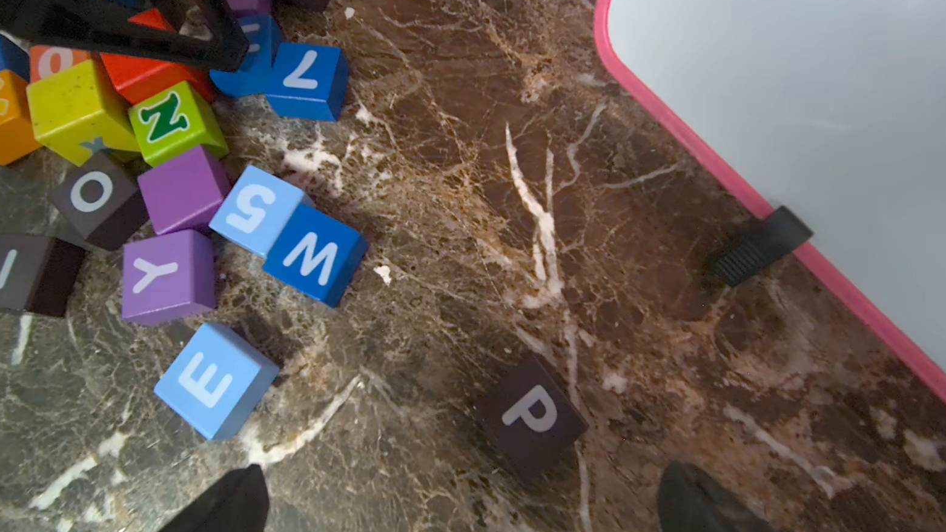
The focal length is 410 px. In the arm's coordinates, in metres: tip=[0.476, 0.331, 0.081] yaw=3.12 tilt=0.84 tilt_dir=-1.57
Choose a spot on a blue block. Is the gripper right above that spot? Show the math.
Blue block: at (212, 386)
Going straight down, the gripper lands at: (460, 469)
Error right in the image ~ -0.091 m
Error up in the image ~ 0.025 m
Image right, in the arm's axes = (cos(yaw), sin(yaw)) = (cos(3.12), sin(3.12)) = (-1.000, 0.022)
Image up, in the arm's axes = (-sin(yaw), cos(yaw)) = (-0.022, -1.000)
Move = error right * image right + error up * image up = -0.091 * (-1.000, 0.022) + 0.025 * (-0.022, -1.000) = (0.090, -0.027) m
Target = tip + move = (0.476, 0.331) + (0.090, -0.027) = (0.566, 0.304) m
Distance to move = sqrt(0.090**2 + (-0.027)**2) = 0.094 m
Lined up (within 0.02 m)? 0.094 >= 0.02, so no
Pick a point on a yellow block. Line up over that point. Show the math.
Yellow block: at (79, 108)
Going straight down, the gripper lands at: (460, 469)
Error right in the image ~ -0.159 m
Error up in the image ~ 0.128 m
Image right, in the arm's axes = (cos(yaw), sin(yaw)) = (cos(3.12), sin(3.12)) = (-1.000, 0.022)
Image up, in the arm's axes = (-sin(yaw), cos(yaw)) = (-0.022, -1.000)
Move = error right * image right + error up * image up = -0.159 * (-1.000, 0.022) + 0.128 * (-0.022, -1.000) = (0.156, -0.131) m
Target = tip + move = (0.476, 0.331) + (0.156, -0.131) = (0.632, 0.200) m
Distance to move = sqrt(0.156**2 + (-0.131)**2) = 0.204 m
Lined up to begin with (within 0.02 m)? 0.204 >= 0.02, so no
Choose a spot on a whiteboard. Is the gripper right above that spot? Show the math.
Whiteboard: at (850, 85)
Going straight down, the gripper lands at: (460, 469)
Error right in the image ~ 0.119 m
Error up in the image ~ 0.104 m
Image right, in the arm's axes = (cos(yaw), sin(yaw)) = (cos(3.12), sin(3.12)) = (-1.000, 0.022)
Image up, in the arm's axes = (-sin(yaw), cos(yaw)) = (-0.022, -1.000)
Move = error right * image right + error up * image up = 0.119 * (-1.000, 0.022) + 0.104 * (-0.022, -1.000) = (-0.121, -0.101) m
Target = tip + move = (0.476, 0.331) + (-0.121, -0.101) = (0.355, 0.230) m
Distance to move = sqrt((-0.121)**2 + (-0.101)**2) = 0.158 m
Lined up (within 0.02 m)? 0.158 >= 0.02, so no
